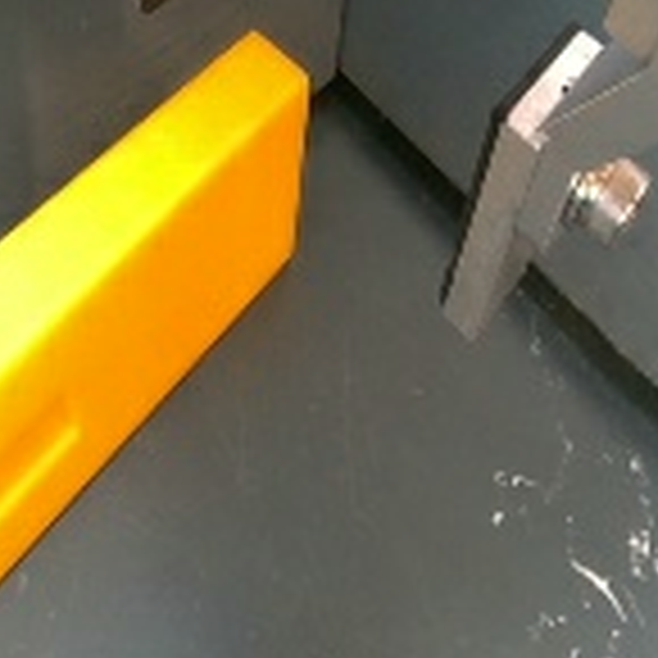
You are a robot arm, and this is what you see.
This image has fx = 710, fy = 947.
How far away from the viewer does pixel <478, 102> sit? Tell me briefly. Answer: Close to 21 centimeters.
From where this photo was taken, how far away is pixel <206, 401>? Tell me briefly. Answer: Depth: 19 centimeters.
Depth estimate for pixel <197, 310>, please. Tell me briefly. Answer: 17 centimeters or so.
For pixel <242, 397> and pixel <583, 142>, which is farther from the camera? Tell me briefly. Answer: Farther: pixel <242, 397>
What distance separates pixel <179, 79> from the camera? Answer in a sentence. Answer: The depth is 20 centimeters.
Depth estimate for pixel <338, 433>, please. Tell me briefly. Answer: Looks like 19 centimeters.
